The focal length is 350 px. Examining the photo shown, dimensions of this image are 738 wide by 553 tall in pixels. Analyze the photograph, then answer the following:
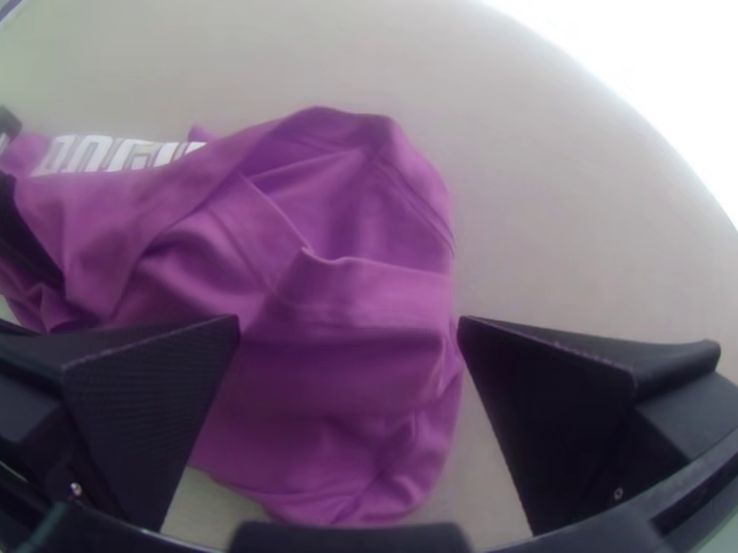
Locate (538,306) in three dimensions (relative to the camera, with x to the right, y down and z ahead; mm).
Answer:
(109, 22, 208)

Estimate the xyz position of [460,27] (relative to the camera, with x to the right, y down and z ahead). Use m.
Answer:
(0.084, -0.215, 0.244)

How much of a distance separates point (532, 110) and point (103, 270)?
1.015 ft

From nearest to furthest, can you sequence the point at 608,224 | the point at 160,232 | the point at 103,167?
the point at 160,232, the point at 103,167, the point at 608,224

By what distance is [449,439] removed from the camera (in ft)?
0.613

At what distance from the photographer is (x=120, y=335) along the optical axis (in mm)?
57

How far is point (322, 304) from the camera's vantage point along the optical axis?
4.47 inches

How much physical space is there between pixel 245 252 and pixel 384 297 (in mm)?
55

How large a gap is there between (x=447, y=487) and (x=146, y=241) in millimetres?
215

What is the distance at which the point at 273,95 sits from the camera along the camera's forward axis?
220 millimetres

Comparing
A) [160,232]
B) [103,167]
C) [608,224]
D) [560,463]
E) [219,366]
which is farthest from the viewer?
[608,224]

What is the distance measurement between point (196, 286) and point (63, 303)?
121 mm

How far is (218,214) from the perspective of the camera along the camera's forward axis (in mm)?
136

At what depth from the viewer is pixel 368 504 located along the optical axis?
0.165 m

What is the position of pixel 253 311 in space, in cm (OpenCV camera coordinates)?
(-4.1, 1.3, 12.1)

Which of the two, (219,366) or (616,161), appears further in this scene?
(616,161)

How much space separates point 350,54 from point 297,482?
0.939ft

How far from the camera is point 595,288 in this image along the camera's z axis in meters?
0.213

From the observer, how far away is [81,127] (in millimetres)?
207

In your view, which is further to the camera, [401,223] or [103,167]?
[103,167]

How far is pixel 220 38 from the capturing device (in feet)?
0.746

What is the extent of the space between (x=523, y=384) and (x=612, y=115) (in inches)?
11.95

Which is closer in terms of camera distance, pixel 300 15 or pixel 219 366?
pixel 219 366
